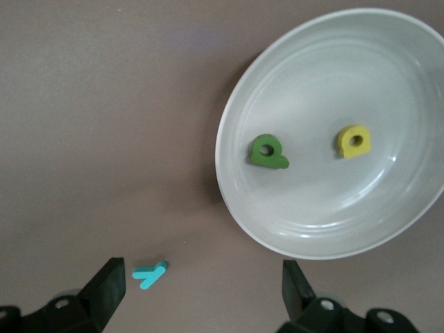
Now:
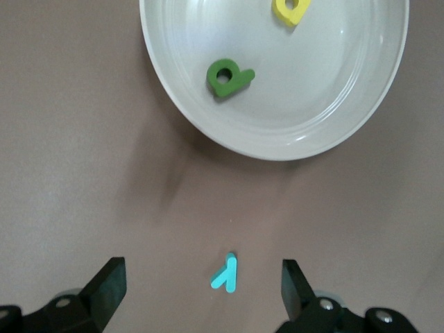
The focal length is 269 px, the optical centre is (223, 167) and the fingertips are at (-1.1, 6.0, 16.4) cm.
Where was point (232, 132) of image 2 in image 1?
[238, 190]
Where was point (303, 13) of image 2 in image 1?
[356, 155]
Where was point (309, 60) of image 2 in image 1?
[332, 185]
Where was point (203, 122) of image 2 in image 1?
[223, 168]
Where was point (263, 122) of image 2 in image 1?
[265, 200]
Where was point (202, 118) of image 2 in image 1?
[225, 165]
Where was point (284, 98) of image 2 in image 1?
[293, 196]
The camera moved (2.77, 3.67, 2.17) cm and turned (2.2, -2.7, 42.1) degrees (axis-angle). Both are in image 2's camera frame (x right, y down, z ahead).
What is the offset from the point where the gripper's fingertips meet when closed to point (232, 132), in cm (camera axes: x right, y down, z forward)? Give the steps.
Match in image 1: (238, 190)
Lens distortion: small
Without the rotation = (238, 190) rotated by (-2.2, 2.7, -42.1) degrees = (265, 179)
Parallax in y = 179 - 132 = 47 px
Pixels from centre = 179 - 167 = 12 px
Depth = (focal length × move down - pixels from centre × move ahead) / parallax = (269 × 3.67 - 12 × 2.17) / 47 = (987.23 - 26.04) / 47 = 961.19 / 47 = 20.5 cm
Right of the camera = (x - centre x) × depth / focal length = (232 - 223) × 20.5 / 269 = 0.7 cm
Down from the camera = (y - centre y) × depth / focal length = (132 - 167) × 20.5 / 269 = -2.7 cm
From the fingertips = (right, down, depth) - fingertips = (0.7, -2.7, 20.5) - (-1.1, 6.0, 16.4) = (1.8, -8.7, 4.1) cm
Would closing now pinch that exact spot? no
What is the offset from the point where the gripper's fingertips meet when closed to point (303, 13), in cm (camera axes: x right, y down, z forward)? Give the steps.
Match in image 1: (356, 155)
Lens distortion: small
Without the rotation = (356, 155) rotated by (-2.2, 2.7, -42.1) degrees = (330, 73)
Parallax in y = 73 - 13 = 60 px
Pixels from centre = 73 - 167 = -94 px
Depth = (focal length × move down - pixels from centre × move ahead) / parallax = (269 × 3.67 - (-94) × 2.17) / 60 = (987.23 - (-203.98)) / 60 = 1191.21 / 60 = 19.9 cm
Right of the camera ≈ 5.9 cm
Down from the camera ≈ -11.6 cm
From the fingertips = (right, down, depth) - fingertips = (5.9, -11.6, 19.9) - (-1.1, 6.0, 16.4) = (7.0, -17.6, 3.5) cm
Would closing now pinch that exact spot? no
